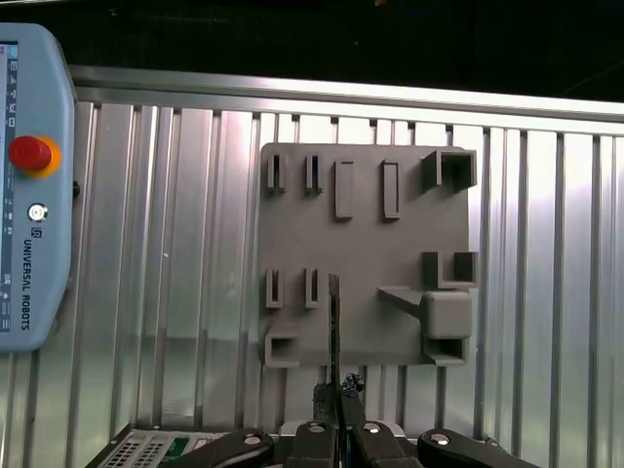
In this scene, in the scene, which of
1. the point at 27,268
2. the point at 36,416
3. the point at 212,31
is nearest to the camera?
the point at 27,268

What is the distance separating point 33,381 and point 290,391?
247mm

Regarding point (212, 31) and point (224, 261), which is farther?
point (212, 31)

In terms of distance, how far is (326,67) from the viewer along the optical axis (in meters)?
1.19

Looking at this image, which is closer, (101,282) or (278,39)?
(101,282)

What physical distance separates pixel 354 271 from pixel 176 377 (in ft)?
0.66

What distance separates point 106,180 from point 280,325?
0.22 m

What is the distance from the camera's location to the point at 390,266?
1.247ft

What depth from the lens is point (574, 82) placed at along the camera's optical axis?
1.24 metres

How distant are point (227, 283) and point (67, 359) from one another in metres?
0.17

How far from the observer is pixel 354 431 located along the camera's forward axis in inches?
4.44

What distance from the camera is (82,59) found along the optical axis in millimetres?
1141

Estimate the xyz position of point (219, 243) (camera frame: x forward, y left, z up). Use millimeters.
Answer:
(380, 89, -4)

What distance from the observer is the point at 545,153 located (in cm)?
40.1

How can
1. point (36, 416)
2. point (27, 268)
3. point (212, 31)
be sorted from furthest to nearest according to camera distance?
point (212, 31), point (36, 416), point (27, 268)

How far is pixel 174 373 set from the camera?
0.37 metres

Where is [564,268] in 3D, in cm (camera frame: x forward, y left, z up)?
(39.6, -26.2, -3.0)

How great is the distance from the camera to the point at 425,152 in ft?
1.27

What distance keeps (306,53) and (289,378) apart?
1075 mm

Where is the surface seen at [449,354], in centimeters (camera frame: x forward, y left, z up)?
(35.4, -12.8, -10.6)

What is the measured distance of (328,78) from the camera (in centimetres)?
118.4

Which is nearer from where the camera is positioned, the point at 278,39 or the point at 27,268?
the point at 27,268

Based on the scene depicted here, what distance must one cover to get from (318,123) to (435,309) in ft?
0.76
